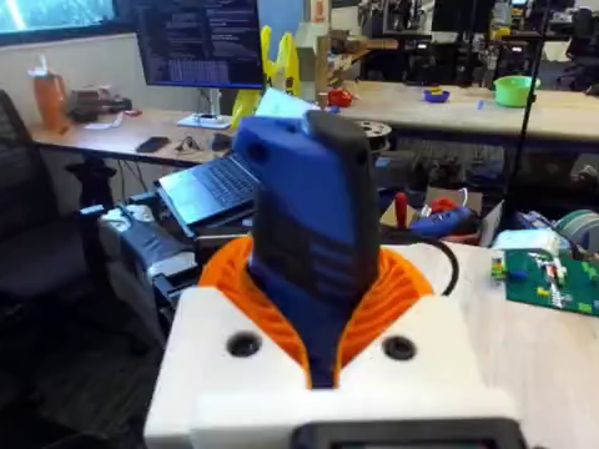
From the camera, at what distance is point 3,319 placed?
192.1 centimetres

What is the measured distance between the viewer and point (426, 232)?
3.394 ft

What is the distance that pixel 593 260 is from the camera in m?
1.004

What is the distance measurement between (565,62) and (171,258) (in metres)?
6.980

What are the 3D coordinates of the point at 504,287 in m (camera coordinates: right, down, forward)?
(0.341, 0.105, 0.754)

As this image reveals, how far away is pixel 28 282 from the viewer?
1.469m

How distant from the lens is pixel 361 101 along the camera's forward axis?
2.369 m

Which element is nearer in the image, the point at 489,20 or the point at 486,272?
the point at 486,272

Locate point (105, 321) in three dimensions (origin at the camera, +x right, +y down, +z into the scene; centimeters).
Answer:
(-83.3, 41.6, 198.2)

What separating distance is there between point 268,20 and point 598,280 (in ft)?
8.033

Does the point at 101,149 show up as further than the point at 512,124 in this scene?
No

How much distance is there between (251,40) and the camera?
69.87 inches

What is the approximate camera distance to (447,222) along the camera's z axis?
1063 mm

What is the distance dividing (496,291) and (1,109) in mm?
1892

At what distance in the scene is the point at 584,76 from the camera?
5.790 metres

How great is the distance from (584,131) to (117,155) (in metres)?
1.919

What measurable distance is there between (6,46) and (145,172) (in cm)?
93.8

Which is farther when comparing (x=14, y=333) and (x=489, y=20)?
(x=489, y=20)

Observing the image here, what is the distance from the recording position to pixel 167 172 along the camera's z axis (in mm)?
2723

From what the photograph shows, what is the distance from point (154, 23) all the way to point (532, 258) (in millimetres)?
1762

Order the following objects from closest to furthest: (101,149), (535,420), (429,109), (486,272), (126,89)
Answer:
(535,420)
(486,272)
(101,149)
(429,109)
(126,89)

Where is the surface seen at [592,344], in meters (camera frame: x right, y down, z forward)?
(0.407, 0.168, 0.629)

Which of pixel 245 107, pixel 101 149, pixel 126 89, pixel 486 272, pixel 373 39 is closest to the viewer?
pixel 486 272
